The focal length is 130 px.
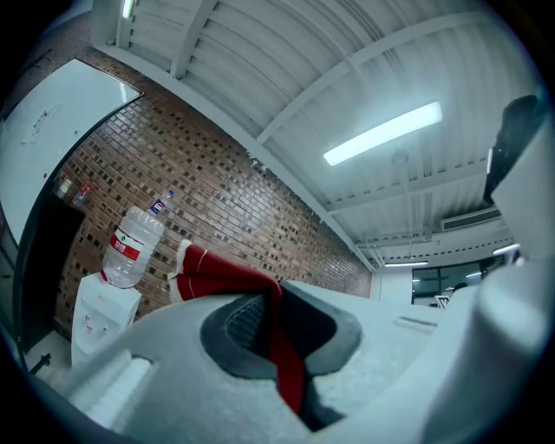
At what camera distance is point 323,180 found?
6.685 feet

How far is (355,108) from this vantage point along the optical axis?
100.7cm

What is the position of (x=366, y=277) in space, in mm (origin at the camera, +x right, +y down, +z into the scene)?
(2754, 1823, 3414)

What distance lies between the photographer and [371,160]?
56.81 inches

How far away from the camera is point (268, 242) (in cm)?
139.0

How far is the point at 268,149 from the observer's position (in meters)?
1.85

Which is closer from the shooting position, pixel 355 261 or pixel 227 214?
pixel 227 214

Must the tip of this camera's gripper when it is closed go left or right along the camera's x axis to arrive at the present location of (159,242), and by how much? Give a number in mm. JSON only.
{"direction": "left", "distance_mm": 874}

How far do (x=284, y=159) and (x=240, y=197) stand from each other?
105.7cm

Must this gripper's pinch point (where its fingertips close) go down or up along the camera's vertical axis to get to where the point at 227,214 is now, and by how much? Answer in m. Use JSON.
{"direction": "up", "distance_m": 0.088}

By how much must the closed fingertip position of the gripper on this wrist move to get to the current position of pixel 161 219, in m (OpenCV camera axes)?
(-0.878, -0.043, 0.688)

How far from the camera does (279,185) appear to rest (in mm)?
1659

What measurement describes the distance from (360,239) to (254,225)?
10.116 feet

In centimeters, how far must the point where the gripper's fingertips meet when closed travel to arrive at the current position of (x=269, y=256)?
130.3

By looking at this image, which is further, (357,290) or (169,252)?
(357,290)

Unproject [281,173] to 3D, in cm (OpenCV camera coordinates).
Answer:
(5.3, -62.0, 173.0)

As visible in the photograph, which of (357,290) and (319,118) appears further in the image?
(357,290)

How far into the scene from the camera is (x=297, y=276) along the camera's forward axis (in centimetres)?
157.5

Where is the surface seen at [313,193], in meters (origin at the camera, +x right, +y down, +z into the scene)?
(0.671, -0.460, 2.373)

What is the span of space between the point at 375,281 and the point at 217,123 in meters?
5.65

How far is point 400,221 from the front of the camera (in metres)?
2.10

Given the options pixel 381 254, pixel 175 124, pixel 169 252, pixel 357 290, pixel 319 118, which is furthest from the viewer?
pixel 381 254

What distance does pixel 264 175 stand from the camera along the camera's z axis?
5.022 feet

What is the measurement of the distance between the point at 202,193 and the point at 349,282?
319.0cm

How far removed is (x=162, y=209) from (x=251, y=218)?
31.45 inches

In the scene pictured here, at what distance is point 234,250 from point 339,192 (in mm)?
1917

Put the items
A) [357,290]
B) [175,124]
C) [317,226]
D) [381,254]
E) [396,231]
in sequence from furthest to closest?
[381,254]
[357,290]
[396,231]
[317,226]
[175,124]
